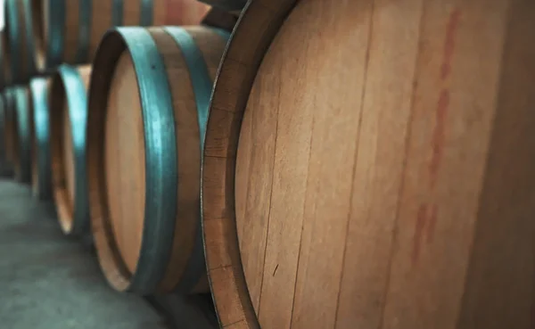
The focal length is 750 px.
The longest measurement of the blue metal band seen at (201, 114) is around 0.59 m.
